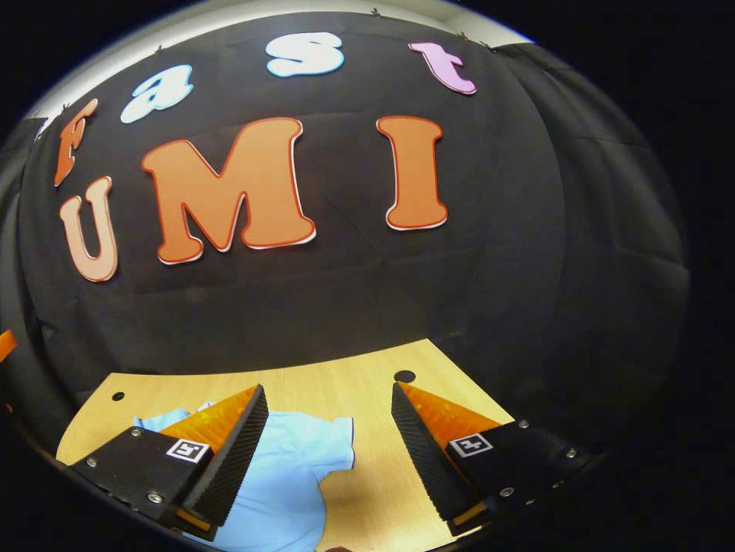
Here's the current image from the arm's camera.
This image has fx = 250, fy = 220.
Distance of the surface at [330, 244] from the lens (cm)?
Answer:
Somewhere near 52.6 centimetres.
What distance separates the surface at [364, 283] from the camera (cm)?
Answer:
I'd say 58.6 centimetres.
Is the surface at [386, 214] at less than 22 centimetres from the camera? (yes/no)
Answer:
no
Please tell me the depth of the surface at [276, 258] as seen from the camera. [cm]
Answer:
It's about 50.1 centimetres away.
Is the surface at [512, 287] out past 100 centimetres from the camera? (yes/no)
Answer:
no
